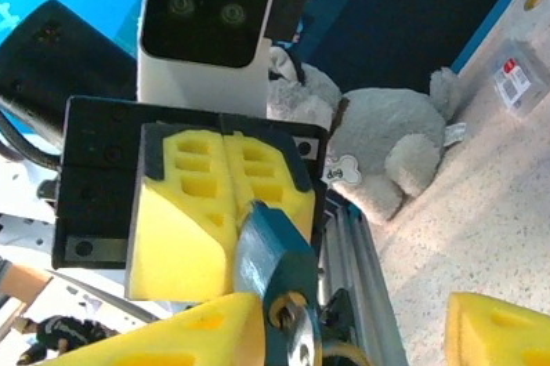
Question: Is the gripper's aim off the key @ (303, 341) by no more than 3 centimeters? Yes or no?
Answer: yes

